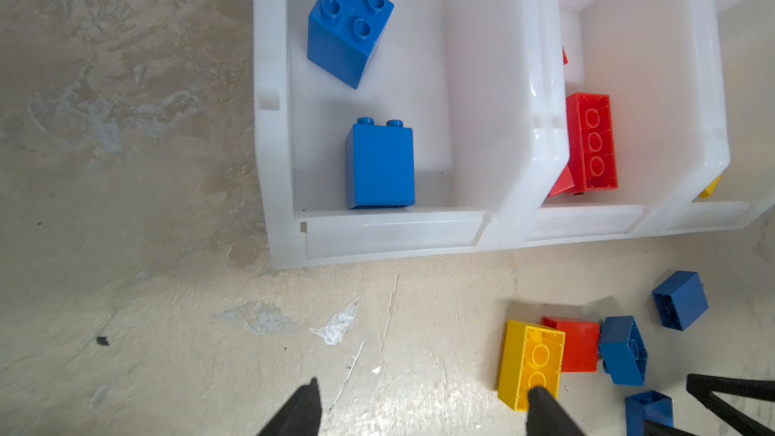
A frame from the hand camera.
On a mirror-reversed display of this view, which side of the blue lego at <350, 13> would the yellow brick at <531, 361> show up on, left or right?
Answer: Left.
If the arm adds an item to the right end of the row formed by the blue lego at <350, 13> and the yellow brick at <531, 361>, which one does it go next to, the blue lego at <350, 13> or the yellow brick at <531, 361>?
Answer: The yellow brick.
